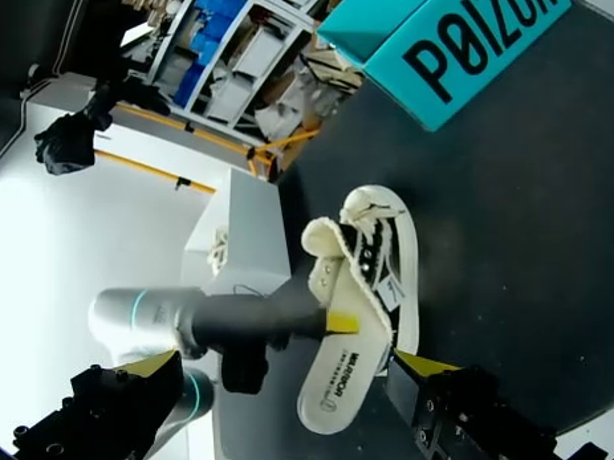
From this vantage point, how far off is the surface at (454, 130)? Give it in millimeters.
343 millimeters.
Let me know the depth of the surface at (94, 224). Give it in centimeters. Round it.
145 centimeters.
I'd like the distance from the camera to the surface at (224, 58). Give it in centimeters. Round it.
199 centimeters.
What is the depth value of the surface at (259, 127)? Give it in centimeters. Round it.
277 centimeters.
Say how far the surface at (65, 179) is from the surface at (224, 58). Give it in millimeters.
1588 millimeters.
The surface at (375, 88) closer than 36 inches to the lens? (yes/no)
Yes.
